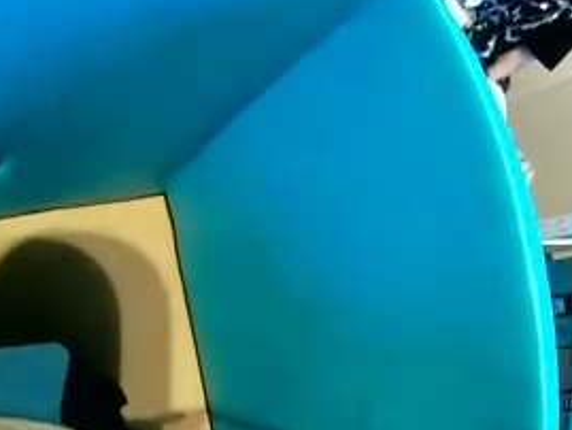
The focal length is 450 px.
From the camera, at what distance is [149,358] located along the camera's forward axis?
15.5 cm

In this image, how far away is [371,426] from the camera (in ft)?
0.308

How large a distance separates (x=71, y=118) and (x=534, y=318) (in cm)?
10.4

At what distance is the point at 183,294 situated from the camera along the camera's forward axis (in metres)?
0.171

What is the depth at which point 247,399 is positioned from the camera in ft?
0.458

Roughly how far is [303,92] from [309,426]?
3.38 inches

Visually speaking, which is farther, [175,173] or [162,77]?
[175,173]

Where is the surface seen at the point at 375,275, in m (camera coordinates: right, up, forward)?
(0.019, -0.012, 0.092)

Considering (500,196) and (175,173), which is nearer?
(500,196)

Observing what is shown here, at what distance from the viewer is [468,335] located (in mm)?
74

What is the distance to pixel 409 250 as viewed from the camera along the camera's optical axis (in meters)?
0.084

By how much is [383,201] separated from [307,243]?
0.090 feet

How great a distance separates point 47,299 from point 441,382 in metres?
0.131

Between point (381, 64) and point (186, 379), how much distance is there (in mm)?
134

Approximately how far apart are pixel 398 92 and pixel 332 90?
0.057 ft

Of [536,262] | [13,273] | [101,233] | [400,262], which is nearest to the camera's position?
[536,262]

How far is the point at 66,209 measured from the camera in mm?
154

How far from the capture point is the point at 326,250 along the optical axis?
103 millimetres

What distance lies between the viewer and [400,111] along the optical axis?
0.269 ft

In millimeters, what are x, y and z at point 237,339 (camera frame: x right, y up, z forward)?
(-16, -41, 142)

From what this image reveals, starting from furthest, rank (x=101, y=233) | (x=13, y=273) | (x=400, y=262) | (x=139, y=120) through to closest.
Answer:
(x=101, y=233), (x=13, y=273), (x=139, y=120), (x=400, y=262)

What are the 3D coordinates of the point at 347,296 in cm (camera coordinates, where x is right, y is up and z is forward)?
(1.4, -1.7, 9.9)

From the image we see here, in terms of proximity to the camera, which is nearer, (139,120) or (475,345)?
(475,345)
